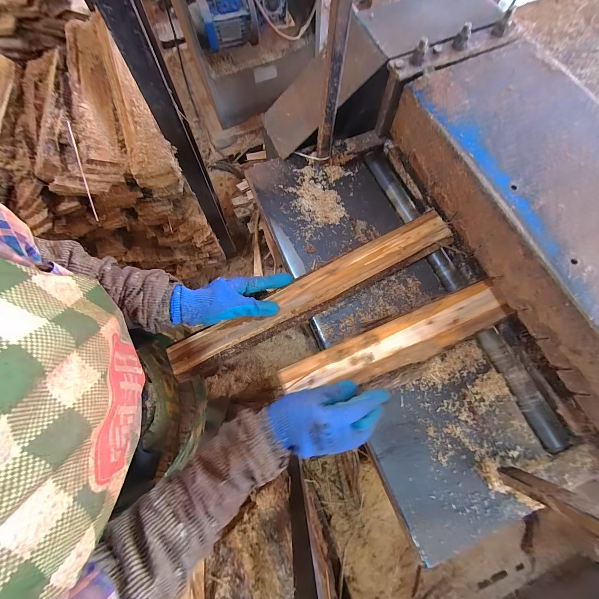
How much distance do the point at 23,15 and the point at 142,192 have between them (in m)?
2.117

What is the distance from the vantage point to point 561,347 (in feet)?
1.108

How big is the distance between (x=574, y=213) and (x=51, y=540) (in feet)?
1.984

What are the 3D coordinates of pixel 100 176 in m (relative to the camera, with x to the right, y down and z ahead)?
(-0.449, -0.279, 0.581)

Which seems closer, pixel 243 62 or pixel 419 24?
pixel 419 24

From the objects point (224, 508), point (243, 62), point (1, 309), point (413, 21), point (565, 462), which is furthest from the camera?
point (243, 62)

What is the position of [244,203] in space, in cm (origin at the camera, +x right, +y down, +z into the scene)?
(-28.5, -49.9, 133.0)

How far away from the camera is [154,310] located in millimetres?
351

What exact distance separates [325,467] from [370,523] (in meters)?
0.255

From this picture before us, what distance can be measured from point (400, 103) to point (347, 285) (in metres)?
0.310

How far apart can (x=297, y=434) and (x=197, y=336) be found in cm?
21.7

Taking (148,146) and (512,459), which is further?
(148,146)

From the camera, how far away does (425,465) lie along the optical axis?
0.365 meters

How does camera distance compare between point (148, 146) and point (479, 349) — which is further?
point (148, 146)

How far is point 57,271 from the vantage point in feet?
0.746

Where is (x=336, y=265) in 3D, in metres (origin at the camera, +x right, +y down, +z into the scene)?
(0.063, -0.057, 0.434)

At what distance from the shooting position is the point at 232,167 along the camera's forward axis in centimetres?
154.1

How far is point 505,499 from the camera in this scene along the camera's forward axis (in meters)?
0.353

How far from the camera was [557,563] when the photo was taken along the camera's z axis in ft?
3.391

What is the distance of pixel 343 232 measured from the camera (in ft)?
1.548

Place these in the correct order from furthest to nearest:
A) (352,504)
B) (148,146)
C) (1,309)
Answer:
(352,504) → (148,146) → (1,309)

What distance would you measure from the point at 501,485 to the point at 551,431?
11.2 centimetres

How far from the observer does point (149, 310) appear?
0.350m
